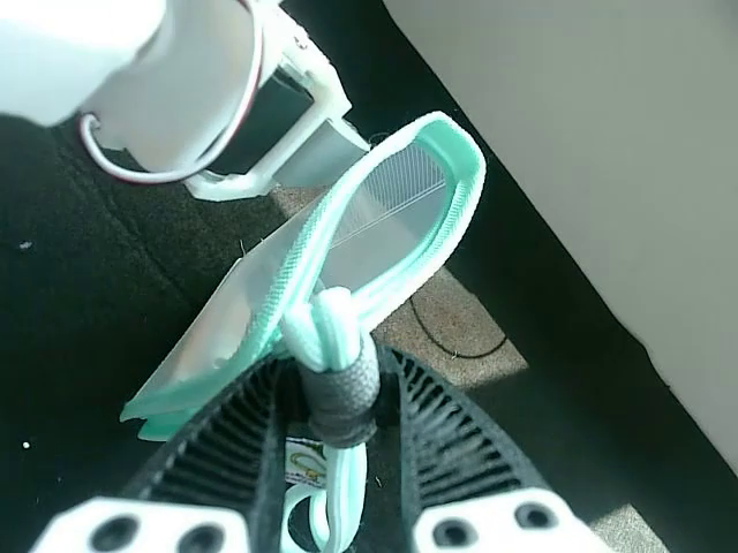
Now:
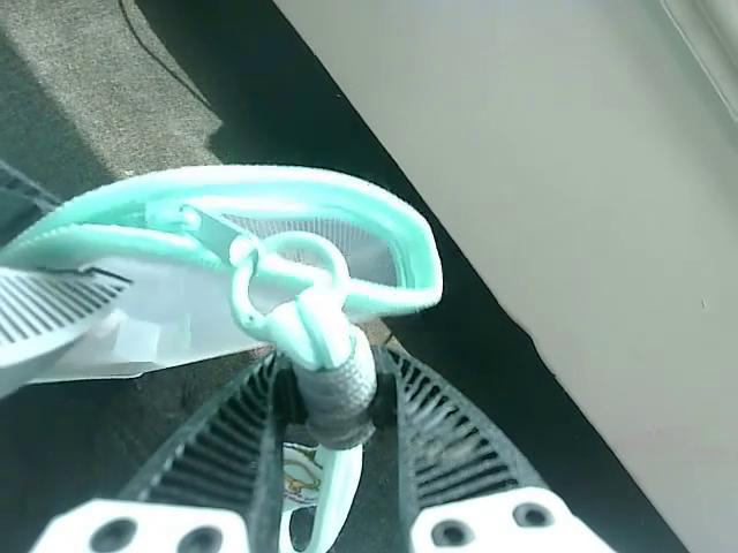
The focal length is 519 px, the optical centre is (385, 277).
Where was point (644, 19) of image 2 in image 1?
out of view
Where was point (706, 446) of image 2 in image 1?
out of view
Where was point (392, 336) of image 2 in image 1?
[506, 339]
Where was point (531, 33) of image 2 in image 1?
[660, 46]
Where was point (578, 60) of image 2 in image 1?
[709, 70]
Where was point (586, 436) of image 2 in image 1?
[701, 452]
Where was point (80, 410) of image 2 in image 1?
hidden
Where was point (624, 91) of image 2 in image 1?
out of view
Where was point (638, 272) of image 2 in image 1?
out of view
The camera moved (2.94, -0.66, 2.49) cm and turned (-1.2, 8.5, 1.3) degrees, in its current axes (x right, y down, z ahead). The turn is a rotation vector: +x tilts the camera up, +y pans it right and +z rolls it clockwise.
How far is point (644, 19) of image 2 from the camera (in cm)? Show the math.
Match in image 1: out of view, so can't triangulate
Depth ~ 28.9 cm
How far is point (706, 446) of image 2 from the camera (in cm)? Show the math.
Match in image 1: out of view, so can't triangulate
Depth ~ 43.7 cm
